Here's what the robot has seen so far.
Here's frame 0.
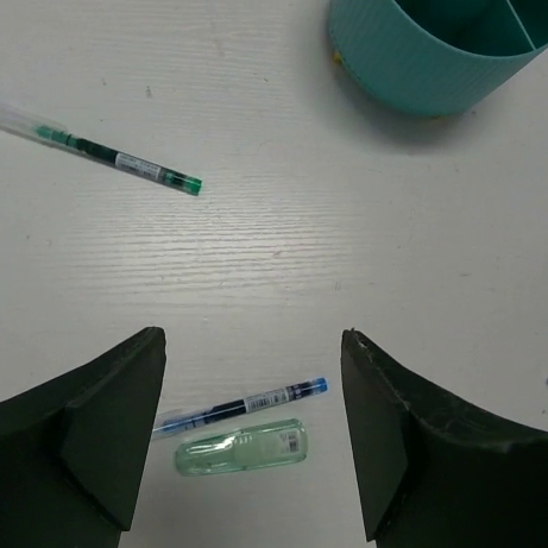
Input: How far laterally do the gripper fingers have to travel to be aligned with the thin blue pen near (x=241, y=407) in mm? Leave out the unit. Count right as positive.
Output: -12
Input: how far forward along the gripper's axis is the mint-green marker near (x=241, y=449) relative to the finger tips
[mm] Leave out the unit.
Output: 28
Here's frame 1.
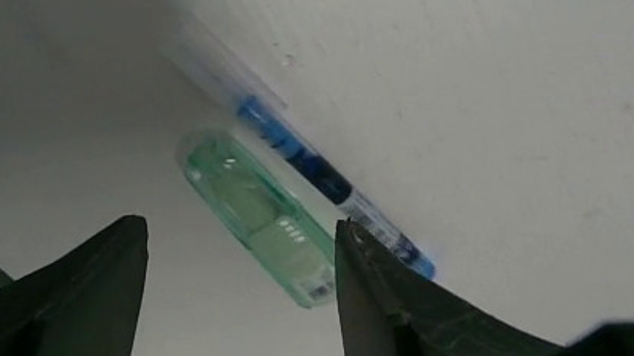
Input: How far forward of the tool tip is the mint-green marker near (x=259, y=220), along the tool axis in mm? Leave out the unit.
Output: 41
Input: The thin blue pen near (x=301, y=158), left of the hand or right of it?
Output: right
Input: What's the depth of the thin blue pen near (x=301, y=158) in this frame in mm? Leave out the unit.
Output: 218
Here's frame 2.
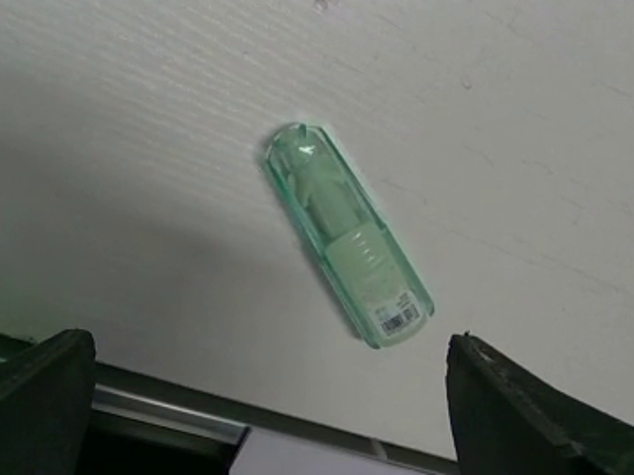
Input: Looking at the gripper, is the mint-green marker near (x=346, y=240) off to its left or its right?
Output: right
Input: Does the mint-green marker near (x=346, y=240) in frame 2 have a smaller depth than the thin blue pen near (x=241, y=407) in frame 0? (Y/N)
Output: Y
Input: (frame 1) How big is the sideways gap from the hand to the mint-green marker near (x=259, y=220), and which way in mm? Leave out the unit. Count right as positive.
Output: 6
